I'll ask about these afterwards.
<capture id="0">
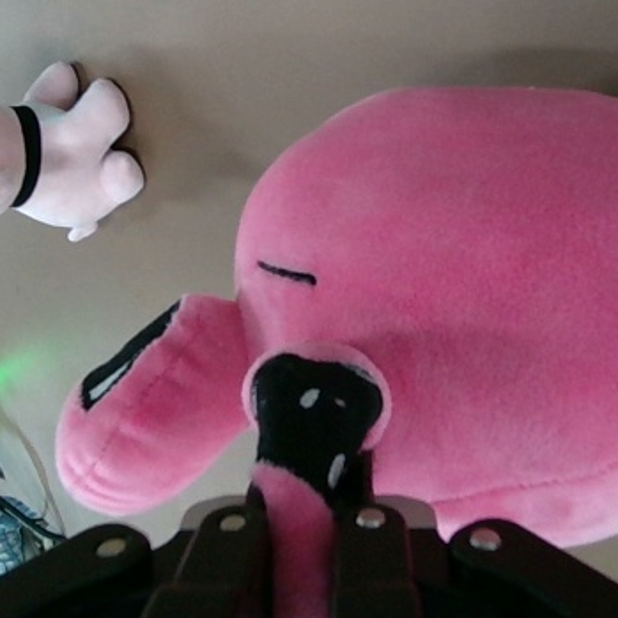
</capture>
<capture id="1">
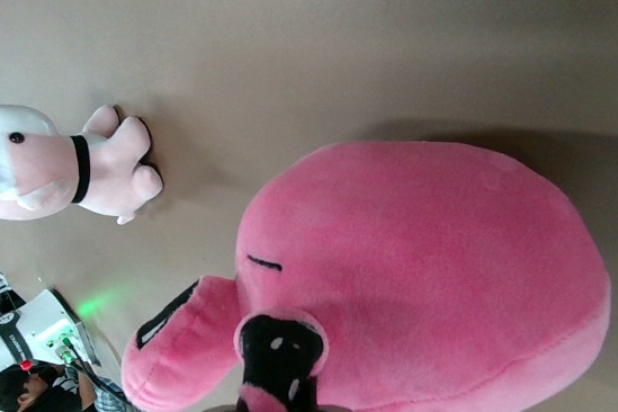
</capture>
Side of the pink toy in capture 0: right.
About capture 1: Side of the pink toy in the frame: left.
